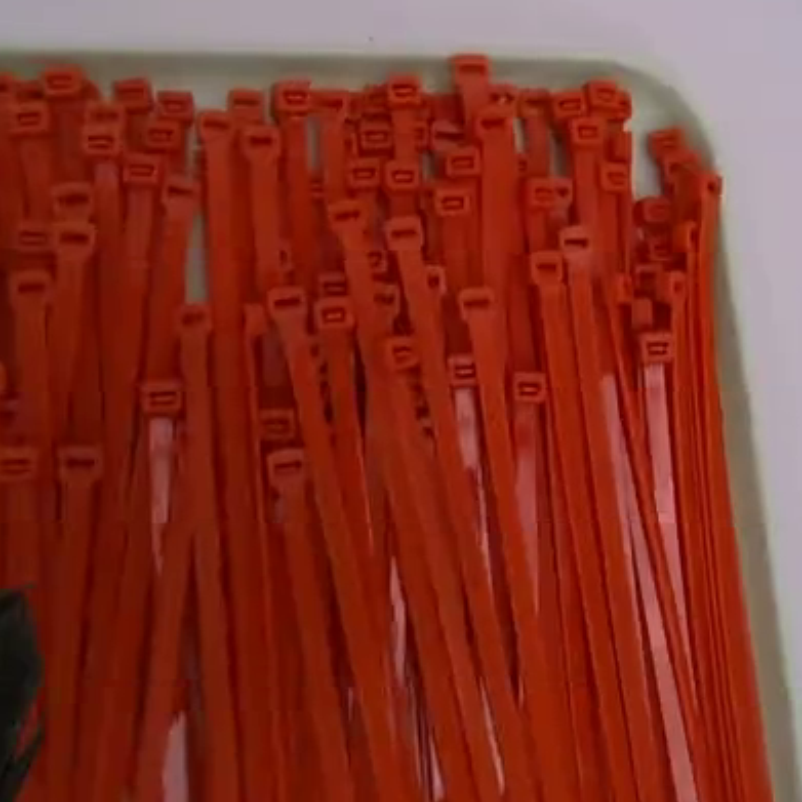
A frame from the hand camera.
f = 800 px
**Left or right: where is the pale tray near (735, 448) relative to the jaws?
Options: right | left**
right

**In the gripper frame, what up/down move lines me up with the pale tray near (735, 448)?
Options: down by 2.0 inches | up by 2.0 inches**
down by 2.0 inches

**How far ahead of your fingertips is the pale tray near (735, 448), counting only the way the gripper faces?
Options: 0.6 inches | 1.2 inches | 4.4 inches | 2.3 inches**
4.4 inches

